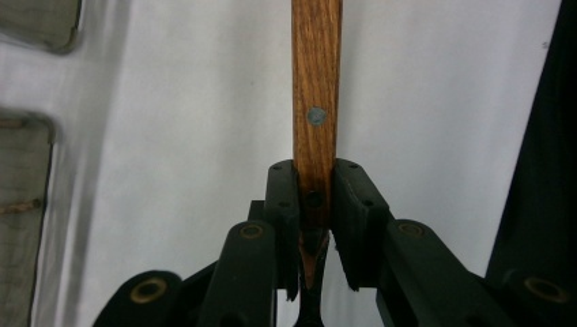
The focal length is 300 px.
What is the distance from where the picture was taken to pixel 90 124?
151mm

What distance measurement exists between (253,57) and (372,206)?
108mm

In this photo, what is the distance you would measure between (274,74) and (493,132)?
0.381 feet

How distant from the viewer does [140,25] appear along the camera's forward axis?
148 millimetres

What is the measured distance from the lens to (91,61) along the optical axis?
150mm

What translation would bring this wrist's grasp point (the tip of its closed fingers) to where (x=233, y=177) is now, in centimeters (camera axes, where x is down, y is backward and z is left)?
(0.1, -4.0, 3.8)

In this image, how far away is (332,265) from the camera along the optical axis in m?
0.153

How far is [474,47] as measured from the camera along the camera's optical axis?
147 millimetres

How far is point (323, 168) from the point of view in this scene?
0.278 ft

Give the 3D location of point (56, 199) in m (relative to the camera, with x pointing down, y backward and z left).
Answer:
(0.019, -0.154, 0.121)

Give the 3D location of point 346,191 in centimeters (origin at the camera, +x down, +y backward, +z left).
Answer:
(0.8, -7.9, -1.6)

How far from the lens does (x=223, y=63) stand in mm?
149

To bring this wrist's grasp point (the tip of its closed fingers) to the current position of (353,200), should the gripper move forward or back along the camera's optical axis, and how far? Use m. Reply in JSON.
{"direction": "back", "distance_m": 0.038}

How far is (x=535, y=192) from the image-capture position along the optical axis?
0.603ft

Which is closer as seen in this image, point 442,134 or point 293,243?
point 293,243

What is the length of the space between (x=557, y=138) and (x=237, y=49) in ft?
0.649

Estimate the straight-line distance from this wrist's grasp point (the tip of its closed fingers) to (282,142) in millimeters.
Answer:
44

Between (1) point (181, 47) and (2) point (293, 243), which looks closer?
(2) point (293, 243)

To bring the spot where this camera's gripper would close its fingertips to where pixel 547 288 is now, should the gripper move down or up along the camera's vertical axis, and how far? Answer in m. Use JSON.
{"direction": "down", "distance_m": 0.017}

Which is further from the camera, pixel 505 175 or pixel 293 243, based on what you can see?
pixel 505 175

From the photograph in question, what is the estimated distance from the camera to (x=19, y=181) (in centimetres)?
13.4

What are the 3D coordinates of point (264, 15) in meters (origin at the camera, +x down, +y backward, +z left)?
(-0.074, -0.147, 0.011)

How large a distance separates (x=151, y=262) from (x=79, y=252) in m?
0.039

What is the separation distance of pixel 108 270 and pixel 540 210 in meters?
0.259

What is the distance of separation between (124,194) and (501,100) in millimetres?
200
